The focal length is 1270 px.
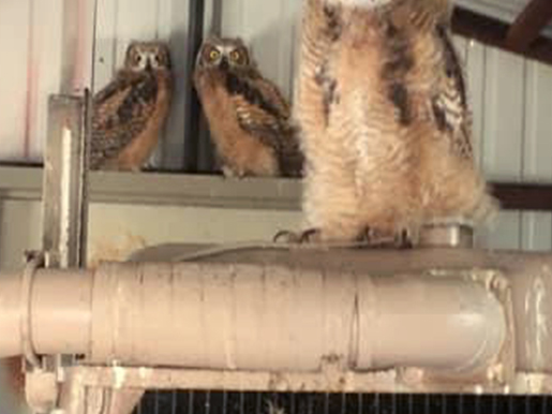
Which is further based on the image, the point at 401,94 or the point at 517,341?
the point at 401,94

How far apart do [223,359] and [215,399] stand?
0.34 ft

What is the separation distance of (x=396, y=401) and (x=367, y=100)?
2.08 feet

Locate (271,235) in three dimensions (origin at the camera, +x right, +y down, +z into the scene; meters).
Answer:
(-0.01, 0.09, 3.86)

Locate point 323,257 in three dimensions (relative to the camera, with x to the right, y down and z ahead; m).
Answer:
(0.06, 0.07, 1.64)

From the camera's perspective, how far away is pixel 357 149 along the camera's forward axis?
201 centimetres

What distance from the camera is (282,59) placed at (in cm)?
415

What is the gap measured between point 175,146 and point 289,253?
2517mm

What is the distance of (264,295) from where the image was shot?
140 centimetres

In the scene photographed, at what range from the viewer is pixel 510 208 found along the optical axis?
4.12 m

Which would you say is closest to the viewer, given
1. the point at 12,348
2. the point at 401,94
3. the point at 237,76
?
the point at 12,348

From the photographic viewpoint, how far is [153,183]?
12.7 feet

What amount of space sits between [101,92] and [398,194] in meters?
2.24

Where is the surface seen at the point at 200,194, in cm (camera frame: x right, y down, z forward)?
(-23, -4, 390)

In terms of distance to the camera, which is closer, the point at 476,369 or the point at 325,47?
the point at 476,369

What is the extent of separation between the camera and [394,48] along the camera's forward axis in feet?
6.61

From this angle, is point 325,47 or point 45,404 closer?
point 45,404

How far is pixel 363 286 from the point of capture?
1.40 metres

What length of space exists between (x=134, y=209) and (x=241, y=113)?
44 centimetres

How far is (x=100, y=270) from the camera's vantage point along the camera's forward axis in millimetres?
1396

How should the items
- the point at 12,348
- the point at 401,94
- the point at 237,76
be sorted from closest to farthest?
the point at 12,348
the point at 401,94
the point at 237,76

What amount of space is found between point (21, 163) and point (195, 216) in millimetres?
611

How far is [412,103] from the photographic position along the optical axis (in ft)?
6.52
